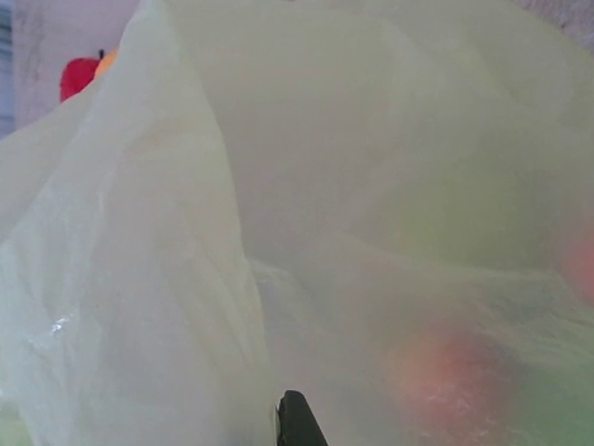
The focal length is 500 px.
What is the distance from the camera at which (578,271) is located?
22.3 centimetres

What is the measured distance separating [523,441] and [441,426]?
41 millimetres

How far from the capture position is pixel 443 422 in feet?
0.852

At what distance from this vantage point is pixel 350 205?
306 mm

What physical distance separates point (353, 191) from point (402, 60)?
0.078 meters

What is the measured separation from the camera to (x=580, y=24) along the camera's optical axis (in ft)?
0.755

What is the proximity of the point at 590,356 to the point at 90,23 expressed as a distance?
0.562m

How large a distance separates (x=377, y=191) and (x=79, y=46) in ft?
1.465

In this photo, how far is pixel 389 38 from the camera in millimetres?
291

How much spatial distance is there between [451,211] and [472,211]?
0.037 ft

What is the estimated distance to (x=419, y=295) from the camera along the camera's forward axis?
0.272 meters

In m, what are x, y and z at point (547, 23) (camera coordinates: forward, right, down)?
(0.239, 0.115, -0.091)

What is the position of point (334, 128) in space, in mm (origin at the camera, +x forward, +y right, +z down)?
(313, 23, -58)

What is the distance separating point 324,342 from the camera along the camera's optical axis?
302mm

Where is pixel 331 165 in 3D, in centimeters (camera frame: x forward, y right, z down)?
(31.3, 2.1, -3.5)

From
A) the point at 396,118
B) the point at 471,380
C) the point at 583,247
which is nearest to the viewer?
the point at 583,247

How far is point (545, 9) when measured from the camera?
24.0 cm

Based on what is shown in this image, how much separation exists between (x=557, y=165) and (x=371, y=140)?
103 millimetres

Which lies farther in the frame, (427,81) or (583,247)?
(427,81)

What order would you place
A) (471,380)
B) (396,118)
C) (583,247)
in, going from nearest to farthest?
(583,247), (471,380), (396,118)

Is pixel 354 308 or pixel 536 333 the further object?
pixel 354 308

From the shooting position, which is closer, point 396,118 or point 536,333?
point 536,333

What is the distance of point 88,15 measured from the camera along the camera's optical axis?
557 mm
